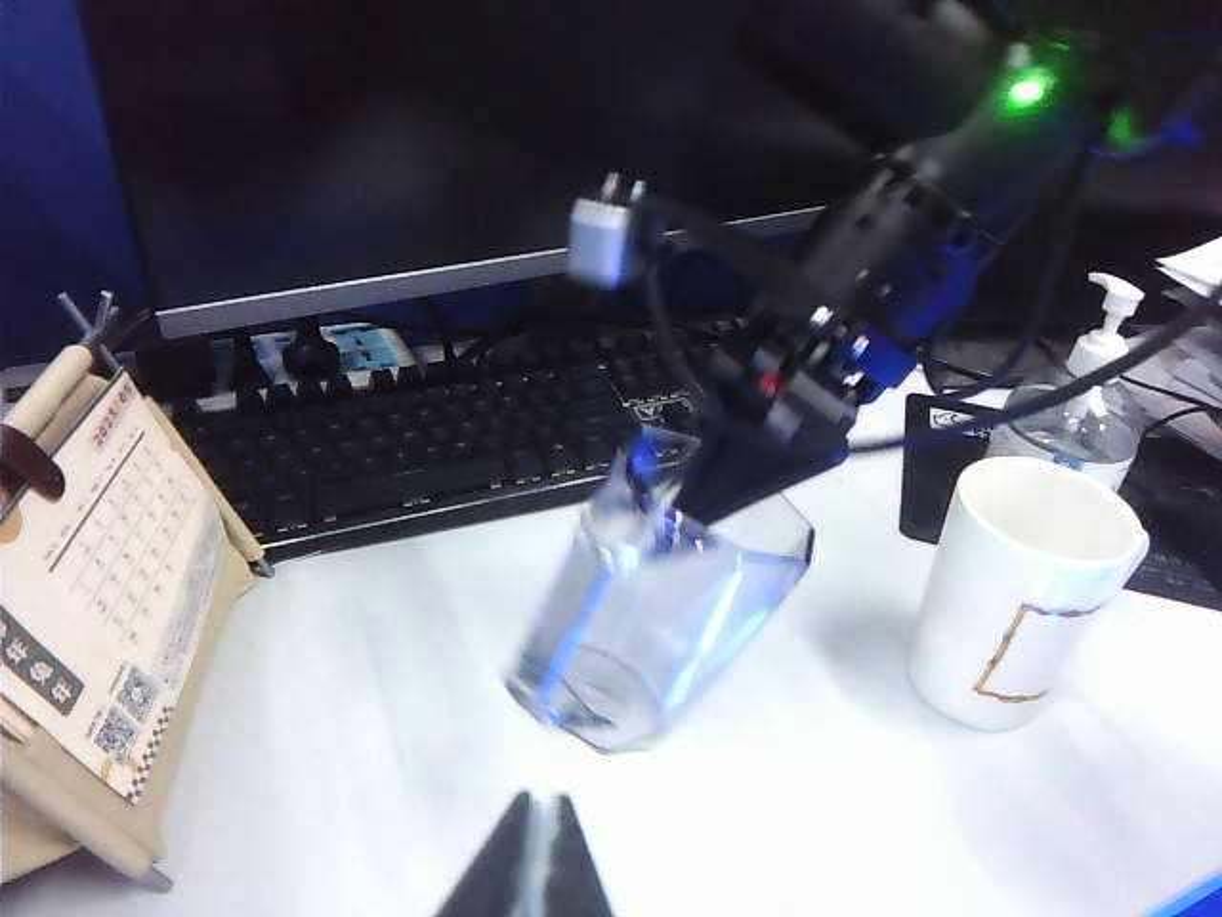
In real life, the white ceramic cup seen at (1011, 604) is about 5.5 in long.
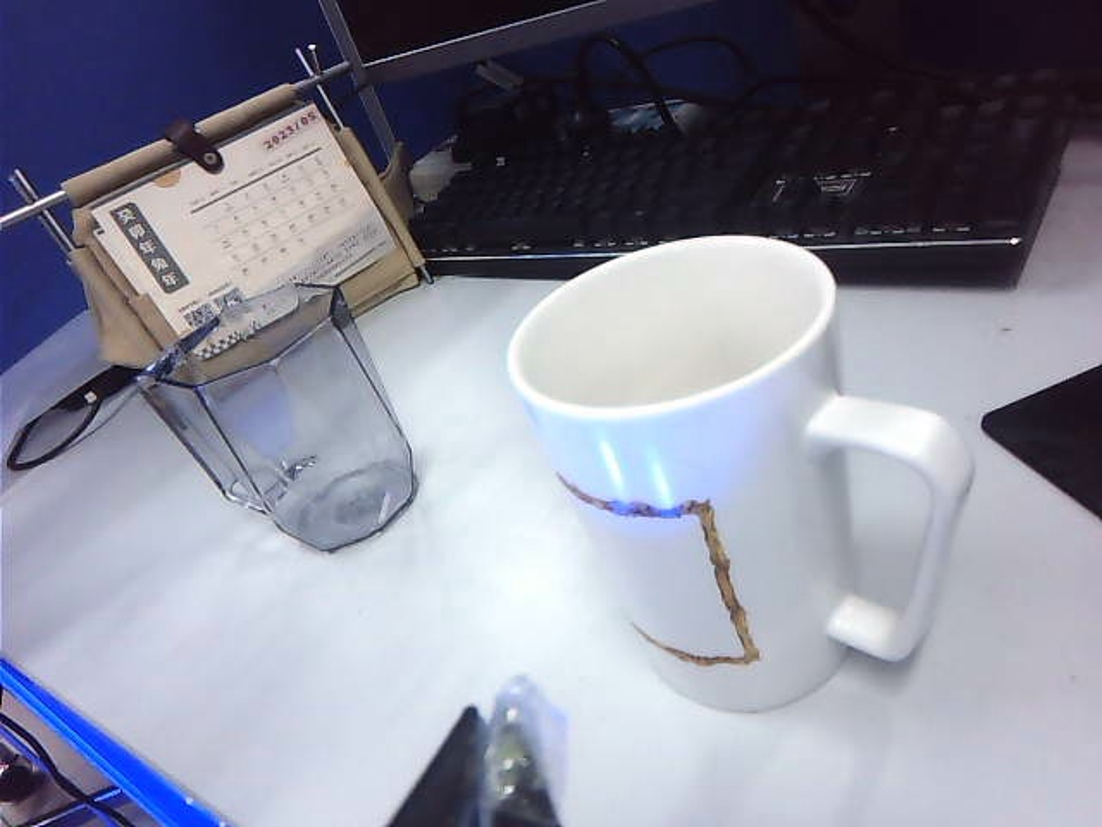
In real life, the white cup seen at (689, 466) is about 4.9 in long.
